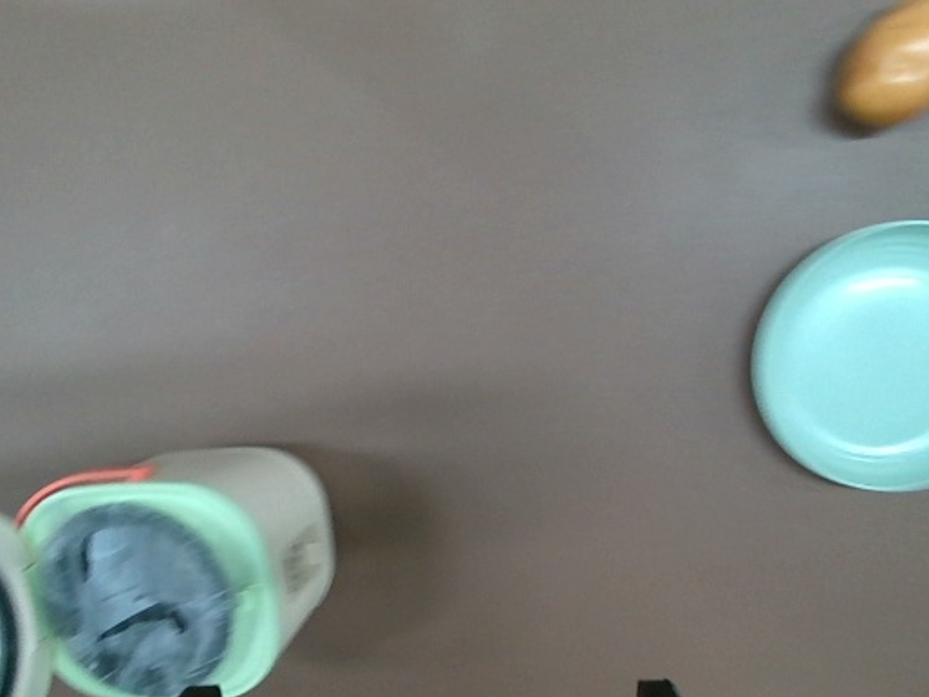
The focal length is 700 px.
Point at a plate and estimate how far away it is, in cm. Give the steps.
Pixel: (900, 362)
Endpoints: (901, 223), (901, 490)
Size in the image = 490 - 223 = 267 px
Physical size ≈ 19.9 cm
Depth = focal length * physical size / size in the image = 700 * 19.9 / 267 = 52.2 cm
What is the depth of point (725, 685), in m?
0.60
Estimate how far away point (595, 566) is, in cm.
59.9
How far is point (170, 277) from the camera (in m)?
0.60
